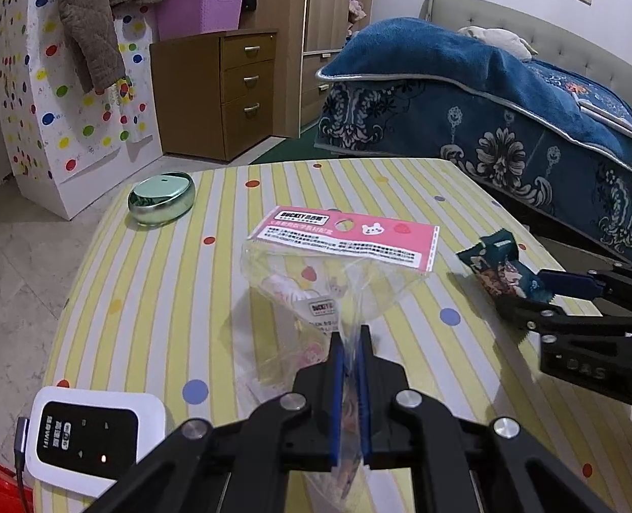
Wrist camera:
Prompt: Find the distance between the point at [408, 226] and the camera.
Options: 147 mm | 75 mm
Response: 147 mm

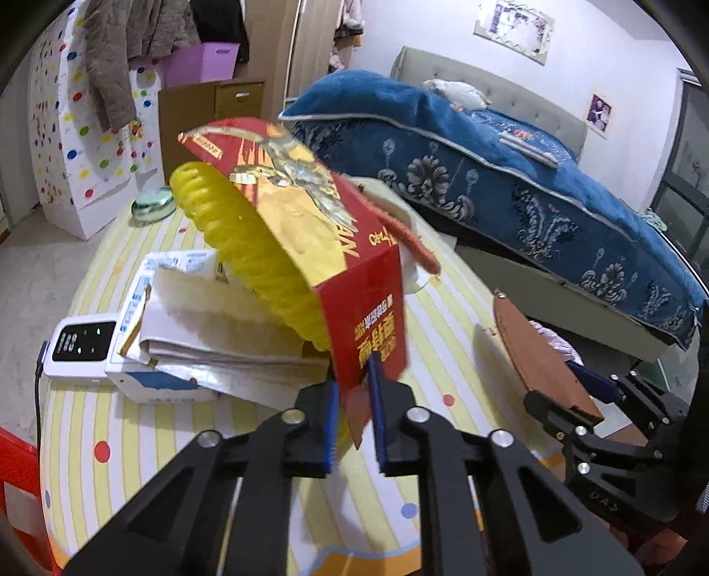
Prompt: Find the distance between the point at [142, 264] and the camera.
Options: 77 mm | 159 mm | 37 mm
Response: 159 mm

